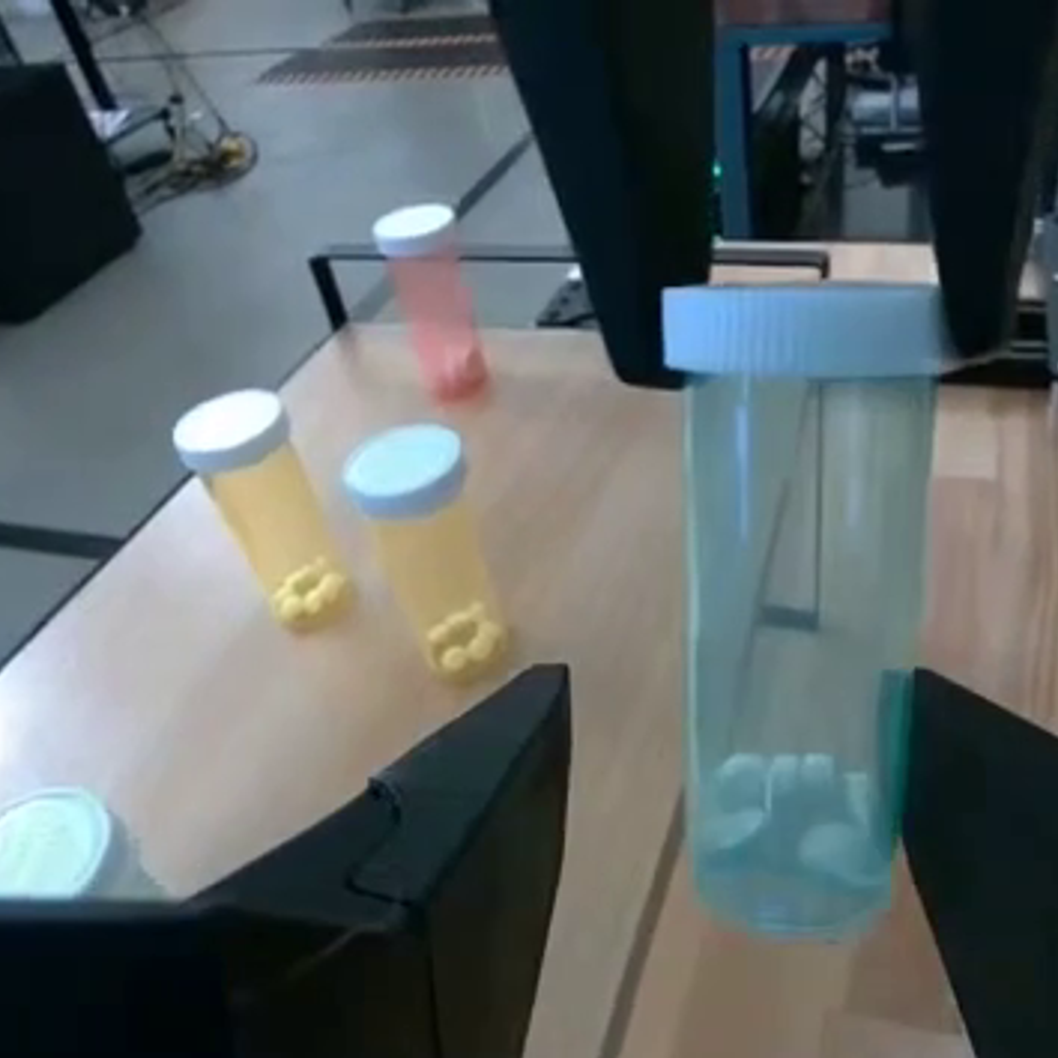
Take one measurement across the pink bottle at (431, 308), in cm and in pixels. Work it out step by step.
Physical size ~ 6.6 cm
Endpoints: (409, 207), (451, 400)
Apparent size = sqrt((451 - 409)**2 + (400 - 207)**2) = 198 px
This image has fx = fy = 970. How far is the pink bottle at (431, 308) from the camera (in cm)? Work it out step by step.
Distance from the camera = focal length * physical size / apparent size = 970 * 6.6 / 198 = 32.3 cm
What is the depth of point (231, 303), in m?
2.69
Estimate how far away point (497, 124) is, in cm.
357.3
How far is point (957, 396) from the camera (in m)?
0.56
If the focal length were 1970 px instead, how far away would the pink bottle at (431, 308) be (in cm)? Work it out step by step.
Distance from the camera = focal length * physical size / apparent size = 1970 * 6.6 / 198 = 65.7 cm
